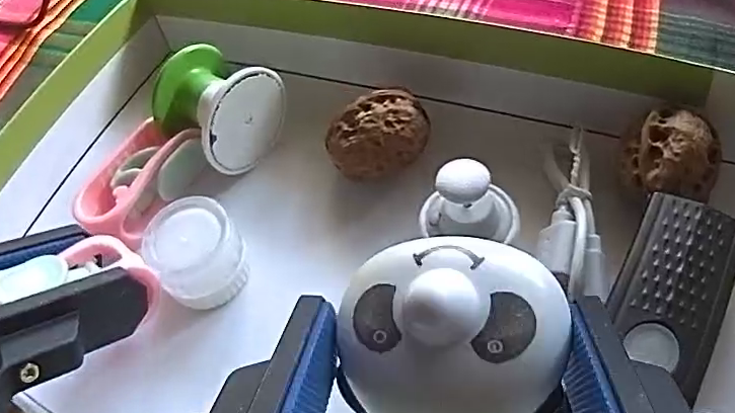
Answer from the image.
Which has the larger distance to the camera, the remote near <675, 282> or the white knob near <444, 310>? remote
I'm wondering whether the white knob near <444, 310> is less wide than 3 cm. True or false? true
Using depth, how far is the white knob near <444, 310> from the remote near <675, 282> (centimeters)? 5.8
